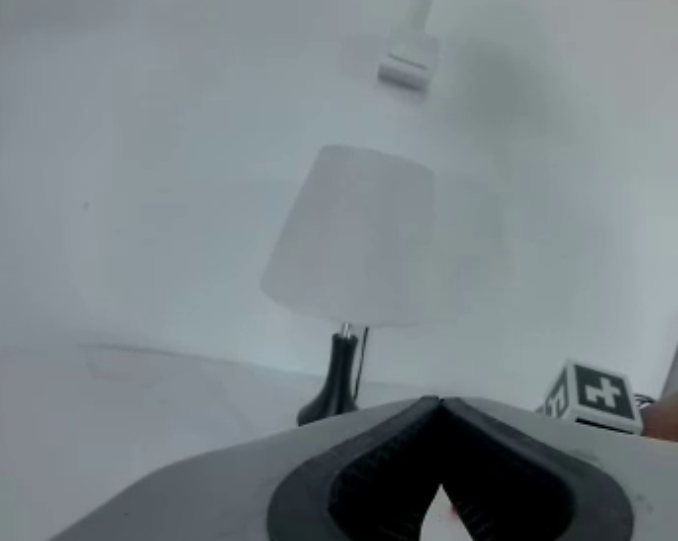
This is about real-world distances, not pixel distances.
A straight line from the point at (x=396, y=222) to the point at (x=416, y=176) would be 58 millimetres long.
From the viewpoint of this photo, the point at (x=441, y=208) is 489 millimetres away.
Between the point at (x=639, y=285) and the point at (x=420, y=123), the distance is 680 millimetres.
